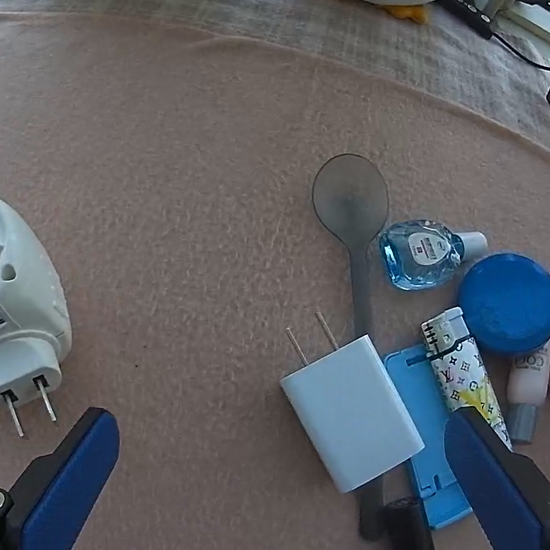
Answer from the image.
Operator: Jaw opening for the small blue bottle? No need to be exact.
Robot: 3 cm
Operator: Depth to the white charger at (353, 416), please.
[A] 14 cm
[B] 23 cm
[C] 38 cm
Robot: [A]
